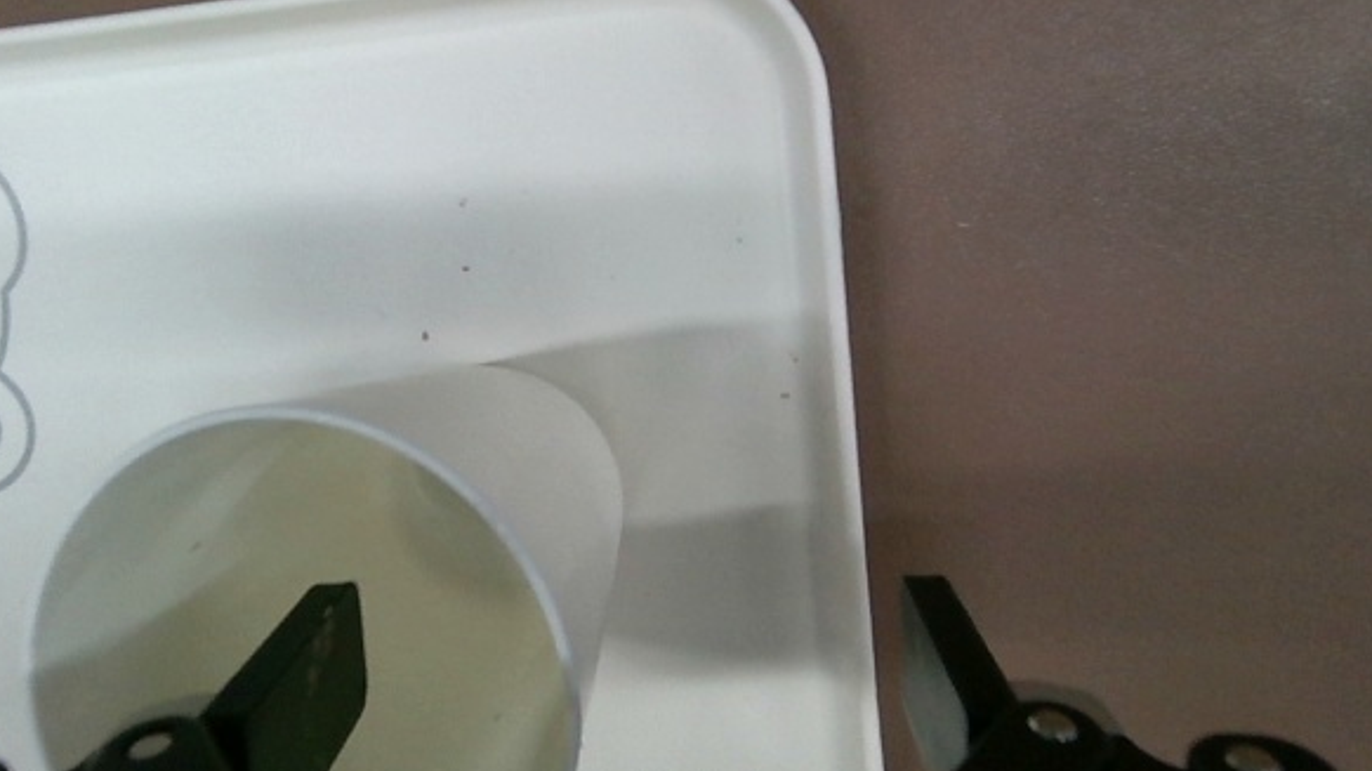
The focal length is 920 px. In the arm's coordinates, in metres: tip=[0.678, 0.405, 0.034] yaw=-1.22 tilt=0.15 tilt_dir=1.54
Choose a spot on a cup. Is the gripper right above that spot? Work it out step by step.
Cup: pixel (286, 569)
Going straight down, the gripper lands at: (631, 595)
Error right in the image: about -0.066 m
Error up in the image: about 0.003 m
Image right, in the arm's axes = (cos(yaw), sin(yaw)) = (cos(-1.22), sin(-1.22)) = (0.344, -0.939)
Image up, in the arm's axes = (-sin(yaw), cos(yaw)) = (0.939, 0.344)
Move = error right * image right + error up * image up = -0.066 * (0.344, -0.939) + 0.003 * (0.939, 0.344) = (-0.020, 0.063) m
New position = tip + move = (0.678, 0.405) + (-0.020, 0.063) = (0.658, 0.468) m
Distance to move = sqrt((-0.020)^2 + 0.063^2) = 0.066 m
Lined up (within 0.02 m)? 0.066 >= 0.02, so no
